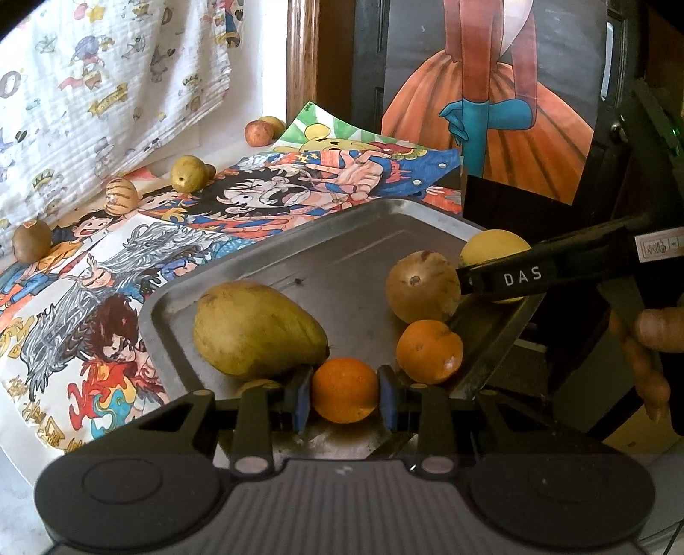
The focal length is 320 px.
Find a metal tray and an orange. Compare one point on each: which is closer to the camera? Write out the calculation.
Metal tray: pixel (331, 264), depth ~ 26.7 cm
Orange: pixel (345, 390), depth ~ 13.4 cm
Compare the depths: 13.4 < 26.7
Closer to the camera: orange
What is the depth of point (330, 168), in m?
0.450
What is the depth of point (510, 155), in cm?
72.5
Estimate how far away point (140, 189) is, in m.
0.410
